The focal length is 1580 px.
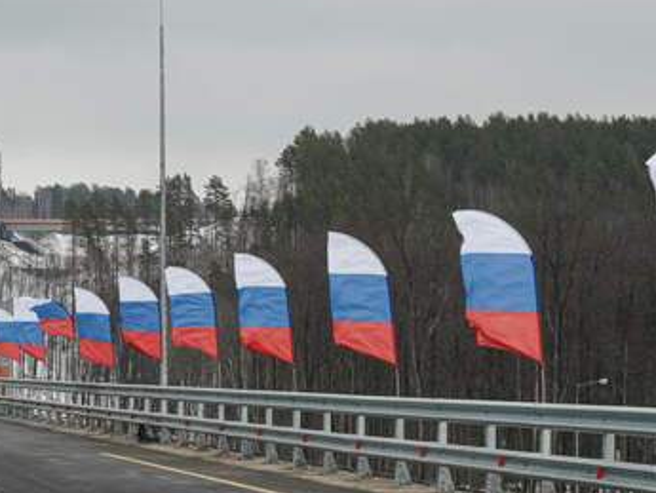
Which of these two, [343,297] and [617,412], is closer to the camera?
[617,412]

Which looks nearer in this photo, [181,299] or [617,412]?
[617,412]

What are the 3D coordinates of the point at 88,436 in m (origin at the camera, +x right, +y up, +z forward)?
(-5.36, -4.25, 35.30)

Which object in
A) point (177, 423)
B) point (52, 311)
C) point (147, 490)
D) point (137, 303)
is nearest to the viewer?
point (147, 490)

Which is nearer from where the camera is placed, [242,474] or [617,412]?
[617,412]

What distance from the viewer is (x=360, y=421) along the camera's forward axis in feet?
71.6

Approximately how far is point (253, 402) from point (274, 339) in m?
3.76

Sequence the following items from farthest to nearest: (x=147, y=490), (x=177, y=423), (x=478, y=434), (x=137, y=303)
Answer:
(x=478, y=434), (x=137, y=303), (x=177, y=423), (x=147, y=490)

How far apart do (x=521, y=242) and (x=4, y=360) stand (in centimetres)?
4758

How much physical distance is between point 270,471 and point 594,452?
5518 cm

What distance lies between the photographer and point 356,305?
25.1 metres

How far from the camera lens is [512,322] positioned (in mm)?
20240

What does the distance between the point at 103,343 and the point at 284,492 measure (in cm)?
2050

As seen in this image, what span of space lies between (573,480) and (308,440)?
8.32m

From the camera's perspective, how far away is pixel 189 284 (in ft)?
108

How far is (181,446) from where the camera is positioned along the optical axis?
3043 centimetres

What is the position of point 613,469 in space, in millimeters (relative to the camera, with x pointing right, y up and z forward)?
(2749, -2144, 15198)

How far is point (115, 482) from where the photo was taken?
830 inches

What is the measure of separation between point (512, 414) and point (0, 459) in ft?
38.5

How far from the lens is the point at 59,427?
40.3 m

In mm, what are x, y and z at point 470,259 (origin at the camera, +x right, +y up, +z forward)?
(1848, -173, 20445)

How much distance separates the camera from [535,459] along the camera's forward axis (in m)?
16.8

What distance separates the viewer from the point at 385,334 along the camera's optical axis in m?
25.0
